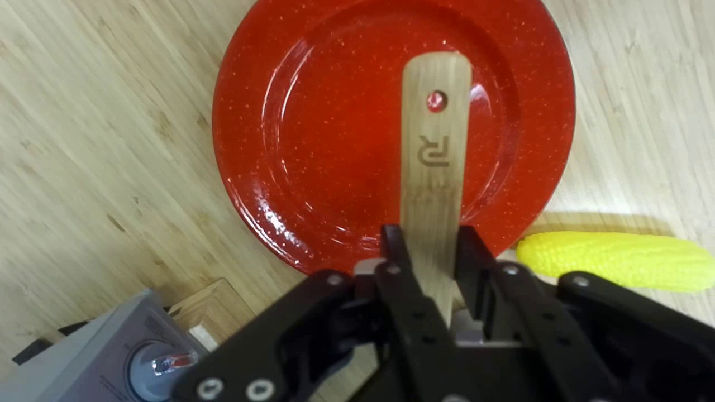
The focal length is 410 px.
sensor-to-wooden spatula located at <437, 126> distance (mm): 147
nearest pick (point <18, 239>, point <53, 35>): point <53, 35>
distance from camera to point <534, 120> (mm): 301
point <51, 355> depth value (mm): 273
